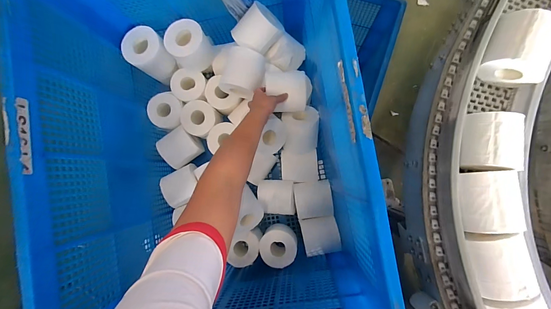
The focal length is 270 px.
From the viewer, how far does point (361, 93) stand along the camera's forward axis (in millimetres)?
386

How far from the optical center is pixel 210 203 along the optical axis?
1.233 feet

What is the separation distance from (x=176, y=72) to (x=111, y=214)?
0.449 m

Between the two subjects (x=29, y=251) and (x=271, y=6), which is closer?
(x=29, y=251)

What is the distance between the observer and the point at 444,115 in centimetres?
59.0

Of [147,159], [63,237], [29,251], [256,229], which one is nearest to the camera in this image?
[29,251]

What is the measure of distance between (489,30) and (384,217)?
0.460 metres

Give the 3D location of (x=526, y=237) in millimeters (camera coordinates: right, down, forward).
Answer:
(469, 156, 499)

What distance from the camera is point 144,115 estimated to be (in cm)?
80.1

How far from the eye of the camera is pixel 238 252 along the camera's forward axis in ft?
2.556

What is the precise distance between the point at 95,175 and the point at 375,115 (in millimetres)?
1275

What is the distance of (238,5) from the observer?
703mm

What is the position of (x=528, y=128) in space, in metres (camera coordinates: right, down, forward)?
(0.492, -0.050, 0.520)

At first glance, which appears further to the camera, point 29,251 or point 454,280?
point 454,280

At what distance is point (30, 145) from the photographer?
44.1 centimetres

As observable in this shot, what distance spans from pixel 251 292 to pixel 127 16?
2.572ft

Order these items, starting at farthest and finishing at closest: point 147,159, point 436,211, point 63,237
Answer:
point 147,159, point 436,211, point 63,237

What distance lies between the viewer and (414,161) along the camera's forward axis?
2.085 ft

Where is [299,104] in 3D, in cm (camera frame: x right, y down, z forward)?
(6.3, -13.1, 70.2)

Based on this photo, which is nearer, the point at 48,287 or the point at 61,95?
the point at 48,287

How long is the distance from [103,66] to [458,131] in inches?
32.26

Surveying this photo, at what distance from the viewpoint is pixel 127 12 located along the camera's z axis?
702mm

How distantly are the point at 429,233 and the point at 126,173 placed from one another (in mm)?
730
